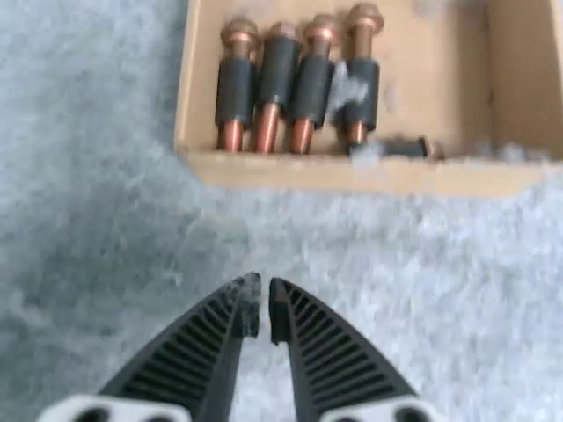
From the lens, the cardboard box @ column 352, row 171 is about 16.7 cm away.
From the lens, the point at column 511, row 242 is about 19.5 cm away.
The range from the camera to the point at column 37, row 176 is 20.0 cm.
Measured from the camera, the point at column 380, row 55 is 22.4 cm away.
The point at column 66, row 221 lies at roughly 19.4 cm from the camera.
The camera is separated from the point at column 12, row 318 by 18.1 cm.
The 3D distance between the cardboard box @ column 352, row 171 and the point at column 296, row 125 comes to 4.6 cm.
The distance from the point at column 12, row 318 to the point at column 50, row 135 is 9.2 cm.
